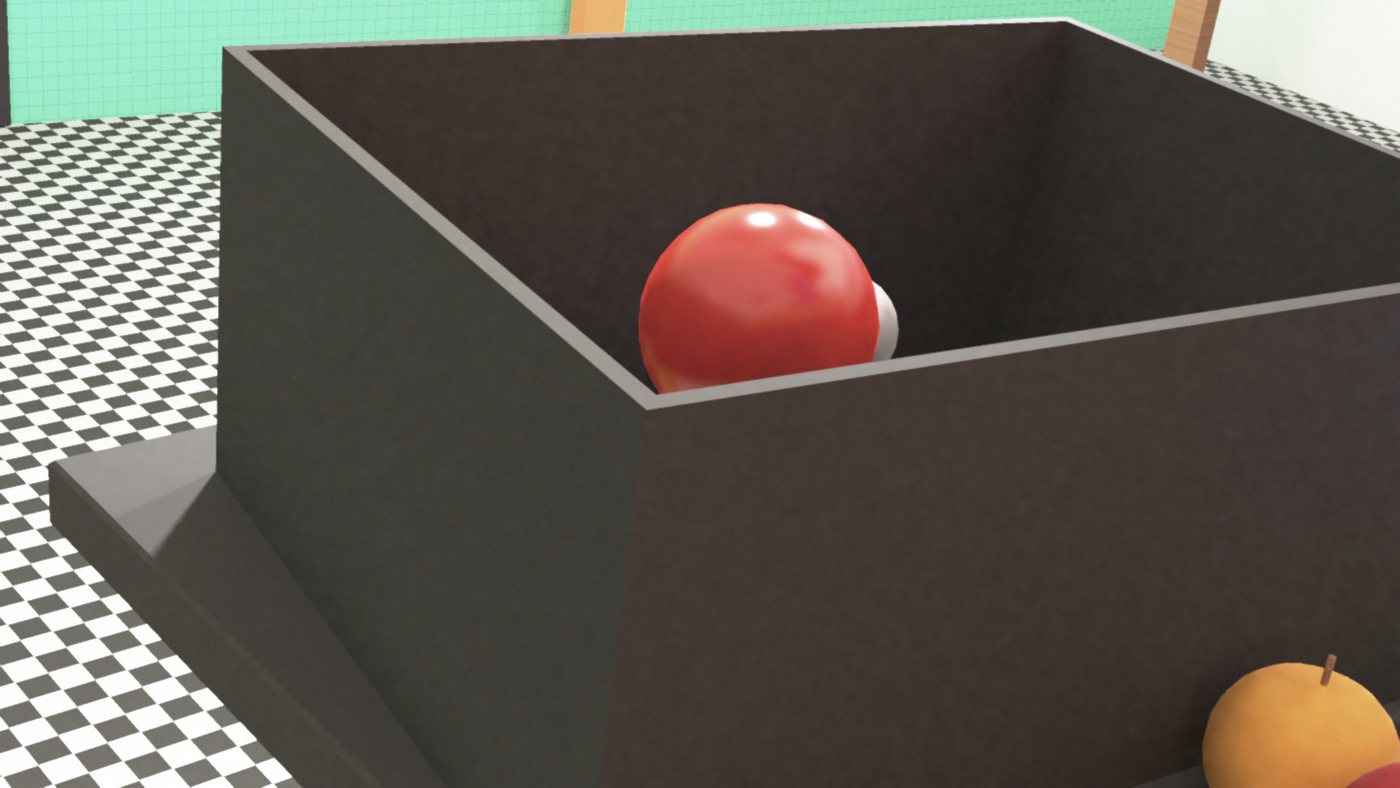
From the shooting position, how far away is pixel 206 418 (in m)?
2.511

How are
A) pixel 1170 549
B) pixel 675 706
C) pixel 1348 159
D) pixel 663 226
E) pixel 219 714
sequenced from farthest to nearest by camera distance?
pixel 219 714
pixel 663 226
pixel 1348 159
pixel 1170 549
pixel 675 706

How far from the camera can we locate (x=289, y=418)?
0.654 metres

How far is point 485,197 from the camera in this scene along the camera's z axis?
74.0 centimetres

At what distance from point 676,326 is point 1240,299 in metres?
0.311

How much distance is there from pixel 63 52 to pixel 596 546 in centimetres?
326.1

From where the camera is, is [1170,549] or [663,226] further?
[663,226]

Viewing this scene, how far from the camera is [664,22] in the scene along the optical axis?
416.8 centimetres

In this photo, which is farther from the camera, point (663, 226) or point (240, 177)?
point (663, 226)

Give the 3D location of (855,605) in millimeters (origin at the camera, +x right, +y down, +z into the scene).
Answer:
(42, 57, 509)

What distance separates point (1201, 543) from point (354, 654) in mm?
278

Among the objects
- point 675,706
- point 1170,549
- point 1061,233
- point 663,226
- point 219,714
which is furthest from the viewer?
point 219,714

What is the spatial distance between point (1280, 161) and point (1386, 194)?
0.053 meters

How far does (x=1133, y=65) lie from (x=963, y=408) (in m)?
0.384

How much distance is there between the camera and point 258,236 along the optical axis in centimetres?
65.7

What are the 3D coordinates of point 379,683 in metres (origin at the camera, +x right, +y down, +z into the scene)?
(-0.104, 0.094, 0.613)

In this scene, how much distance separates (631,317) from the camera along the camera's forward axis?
0.803 meters

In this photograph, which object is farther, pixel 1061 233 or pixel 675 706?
pixel 1061 233

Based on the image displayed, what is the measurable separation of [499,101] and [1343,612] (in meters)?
0.360

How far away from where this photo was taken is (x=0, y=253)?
2920 millimetres

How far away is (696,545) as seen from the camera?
468 millimetres

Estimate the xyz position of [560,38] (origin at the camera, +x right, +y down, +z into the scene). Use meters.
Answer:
(-0.054, -0.137, 0.728)

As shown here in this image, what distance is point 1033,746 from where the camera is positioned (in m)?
0.581
